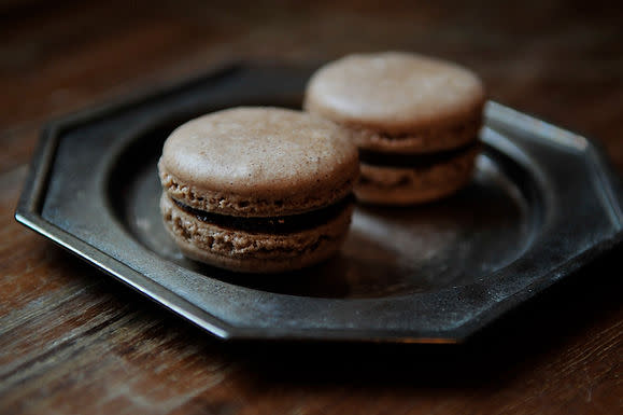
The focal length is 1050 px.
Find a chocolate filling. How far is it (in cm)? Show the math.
Location: (272, 222)
Edge pixels: (182, 209), (352, 201)
Apparent span = √((352 - 182)² + (209 - 201)²) = 170 px
Actual span ≈ 3.8 cm
Depth = focal length × actual span / apparent span = 1050 × 3.8 / 170 = 23.5 cm
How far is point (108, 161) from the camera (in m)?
0.277
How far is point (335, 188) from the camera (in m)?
0.241
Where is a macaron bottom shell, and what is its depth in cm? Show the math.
Location: (253, 243)
Edge pixels: (171, 236), (339, 247)
Apparent span = √((339 - 171)² + (247 - 236)²) = 168 px
Actual span ≈ 3.9 cm
Depth = focal length × actual span / apparent span = 1050 × 3.9 / 168 = 24.4 cm
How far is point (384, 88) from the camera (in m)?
0.278
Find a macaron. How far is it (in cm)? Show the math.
Location: (257, 189)
Edge pixels: (163, 189), (352, 187)
Apparent span = √((352 - 163)² + (189 - 187)²) = 189 px
Actual span ≈ 4.3 cm
Depth = focal length × actual span / apparent span = 1050 × 4.3 / 189 = 23.9 cm
